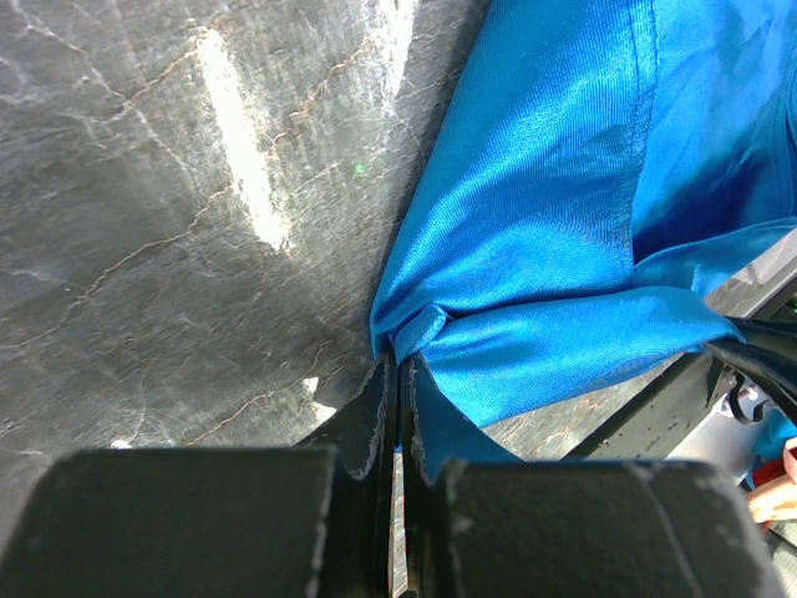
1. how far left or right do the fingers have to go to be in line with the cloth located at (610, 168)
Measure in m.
Just about 0.070 m right.
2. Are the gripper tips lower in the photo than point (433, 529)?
No.
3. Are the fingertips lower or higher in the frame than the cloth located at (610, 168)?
The fingertips are lower in the frame.
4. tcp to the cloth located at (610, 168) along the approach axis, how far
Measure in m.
0.056 m.
